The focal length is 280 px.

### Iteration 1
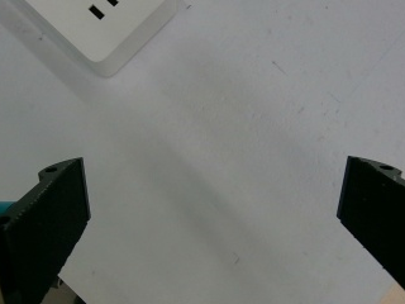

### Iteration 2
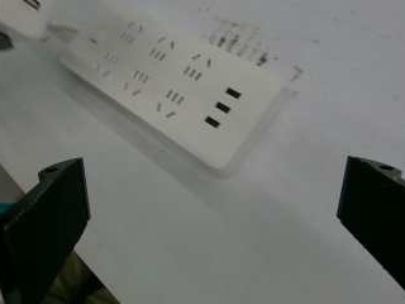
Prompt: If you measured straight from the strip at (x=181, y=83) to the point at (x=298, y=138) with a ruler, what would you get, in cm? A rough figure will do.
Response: Around 10cm

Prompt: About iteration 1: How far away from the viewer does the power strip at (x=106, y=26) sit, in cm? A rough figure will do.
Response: Around 19cm

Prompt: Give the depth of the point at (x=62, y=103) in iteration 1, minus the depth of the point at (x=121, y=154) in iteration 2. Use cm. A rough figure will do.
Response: -5cm

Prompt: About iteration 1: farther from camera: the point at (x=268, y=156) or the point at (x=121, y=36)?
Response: The point at (x=268, y=156)

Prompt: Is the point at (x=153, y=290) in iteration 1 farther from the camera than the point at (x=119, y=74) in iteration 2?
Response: No

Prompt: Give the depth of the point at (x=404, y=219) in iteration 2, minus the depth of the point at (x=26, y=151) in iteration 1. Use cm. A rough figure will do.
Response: -13cm

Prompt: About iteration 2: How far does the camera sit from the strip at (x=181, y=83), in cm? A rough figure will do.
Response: Around 23cm

